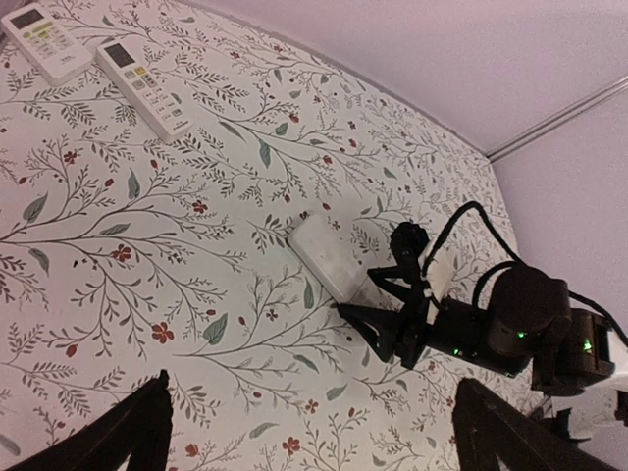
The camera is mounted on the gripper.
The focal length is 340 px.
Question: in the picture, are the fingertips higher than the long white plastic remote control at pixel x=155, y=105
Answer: No.

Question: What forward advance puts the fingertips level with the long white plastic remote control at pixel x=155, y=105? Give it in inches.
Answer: 10.3 inches ahead.

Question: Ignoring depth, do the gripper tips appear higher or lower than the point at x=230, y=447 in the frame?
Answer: In the frame, the gripper tips appear higher than the point at x=230, y=447.

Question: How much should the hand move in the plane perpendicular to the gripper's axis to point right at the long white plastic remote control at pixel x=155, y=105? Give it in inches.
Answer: 6.3 inches left and 2.9 inches up, roughly.

